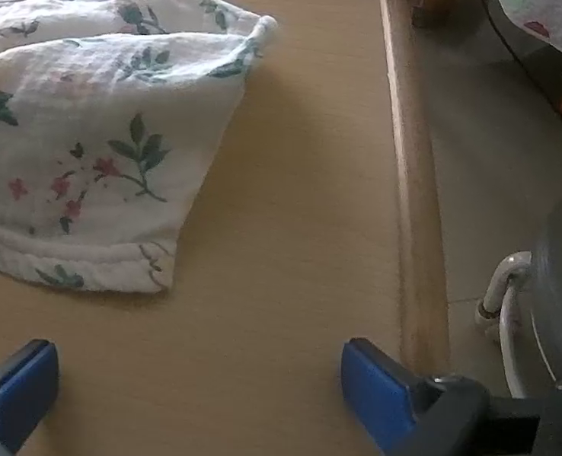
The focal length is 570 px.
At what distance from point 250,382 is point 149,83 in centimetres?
9.6

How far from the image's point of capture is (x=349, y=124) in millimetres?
233

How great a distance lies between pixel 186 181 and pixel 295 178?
47 millimetres

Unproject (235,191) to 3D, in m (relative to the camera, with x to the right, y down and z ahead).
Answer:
(-0.016, -0.013, 0.203)

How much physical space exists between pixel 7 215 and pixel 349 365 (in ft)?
0.390

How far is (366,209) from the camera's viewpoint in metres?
0.204

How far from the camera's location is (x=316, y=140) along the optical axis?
0.224 metres

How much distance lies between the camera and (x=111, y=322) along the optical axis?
0.164m

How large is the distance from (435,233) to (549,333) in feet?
1.056

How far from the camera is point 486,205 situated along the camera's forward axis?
0.841 m

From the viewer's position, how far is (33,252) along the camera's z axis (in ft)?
0.559

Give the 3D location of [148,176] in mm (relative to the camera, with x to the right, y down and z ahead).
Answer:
(-42, -17, 177)

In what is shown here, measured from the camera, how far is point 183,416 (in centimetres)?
15.0

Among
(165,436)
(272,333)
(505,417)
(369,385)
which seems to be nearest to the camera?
(505,417)

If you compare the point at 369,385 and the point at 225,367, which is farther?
the point at 225,367

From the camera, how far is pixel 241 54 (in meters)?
0.178

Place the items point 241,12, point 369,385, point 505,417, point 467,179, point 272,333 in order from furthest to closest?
point 467,179 > point 241,12 > point 272,333 > point 369,385 > point 505,417

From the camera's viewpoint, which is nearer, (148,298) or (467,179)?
(148,298)

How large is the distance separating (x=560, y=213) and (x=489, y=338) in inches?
8.81

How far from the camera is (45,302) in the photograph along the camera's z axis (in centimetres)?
16.5

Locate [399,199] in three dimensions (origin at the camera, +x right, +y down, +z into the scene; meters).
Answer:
(0.044, -0.010, 0.209)

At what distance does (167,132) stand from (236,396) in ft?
0.274

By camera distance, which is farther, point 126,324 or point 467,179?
point 467,179
